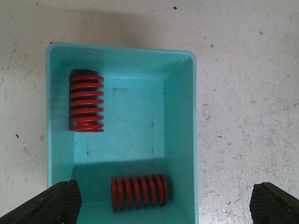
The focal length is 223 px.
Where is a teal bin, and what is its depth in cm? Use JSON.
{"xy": [179, 148], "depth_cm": 19.9}
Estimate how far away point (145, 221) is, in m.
0.20
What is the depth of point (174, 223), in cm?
19.1
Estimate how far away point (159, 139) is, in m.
0.23
